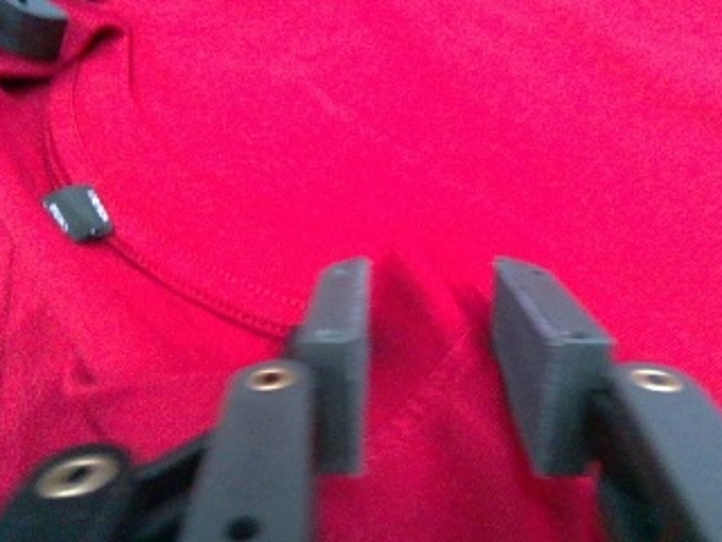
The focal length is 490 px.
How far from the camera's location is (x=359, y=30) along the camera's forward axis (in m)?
0.18

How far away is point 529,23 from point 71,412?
174 millimetres

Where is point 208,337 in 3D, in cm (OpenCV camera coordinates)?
(-3.2, 1.4, 10.4)

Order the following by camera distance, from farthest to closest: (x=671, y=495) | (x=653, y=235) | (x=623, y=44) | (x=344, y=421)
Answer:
1. (x=623, y=44)
2. (x=653, y=235)
3. (x=344, y=421)
4. (x=671, y=495)

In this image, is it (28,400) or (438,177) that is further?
(438,177)

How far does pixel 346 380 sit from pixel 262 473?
0.02m

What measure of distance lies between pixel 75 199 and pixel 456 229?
9.5cm

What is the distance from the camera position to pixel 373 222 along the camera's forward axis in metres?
0.13

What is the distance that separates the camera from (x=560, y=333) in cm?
6.9

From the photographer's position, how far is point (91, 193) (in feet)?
0.42

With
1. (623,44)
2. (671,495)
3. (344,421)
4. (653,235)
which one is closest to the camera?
(671,495)

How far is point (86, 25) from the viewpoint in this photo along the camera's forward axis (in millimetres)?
187

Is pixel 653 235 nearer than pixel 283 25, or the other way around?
pixel 653 235

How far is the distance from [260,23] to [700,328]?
0.18m

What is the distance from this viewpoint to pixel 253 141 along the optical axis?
0.514 ft

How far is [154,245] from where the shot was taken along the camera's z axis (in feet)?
0.40

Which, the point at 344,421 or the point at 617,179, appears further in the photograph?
the point at 617,179

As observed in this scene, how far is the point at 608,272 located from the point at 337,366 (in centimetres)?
7.4

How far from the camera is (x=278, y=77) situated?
0.564 feet

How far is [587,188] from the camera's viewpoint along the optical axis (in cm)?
12.7

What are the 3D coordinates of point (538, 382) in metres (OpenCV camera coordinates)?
(0.027, 0.017, 0.073)

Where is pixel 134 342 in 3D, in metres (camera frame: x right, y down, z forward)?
(-0.045, 0.014, 0.101)
